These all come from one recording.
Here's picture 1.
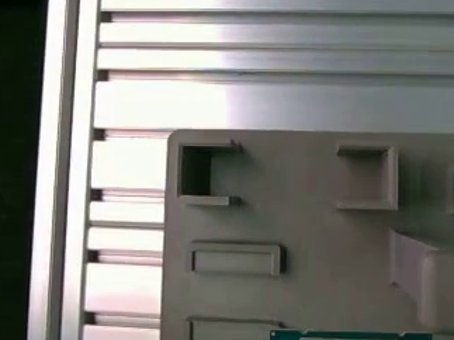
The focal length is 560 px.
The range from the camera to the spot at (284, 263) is 0.344 m.
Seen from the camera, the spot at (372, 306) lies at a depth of 0.334 m.
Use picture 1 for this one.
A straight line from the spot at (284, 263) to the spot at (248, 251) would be 0.025 m long.
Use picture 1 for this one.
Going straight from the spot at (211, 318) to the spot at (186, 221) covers 0.062 m.
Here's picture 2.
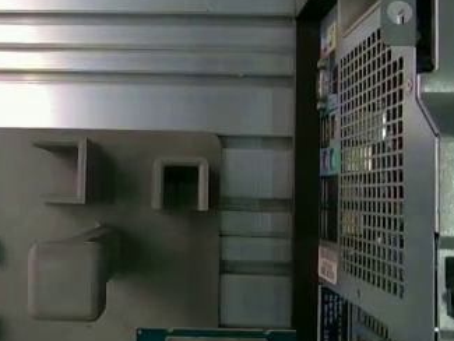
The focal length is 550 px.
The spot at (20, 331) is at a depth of 0.334 m.
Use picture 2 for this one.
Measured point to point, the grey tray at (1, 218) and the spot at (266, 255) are 0.169 m apart.
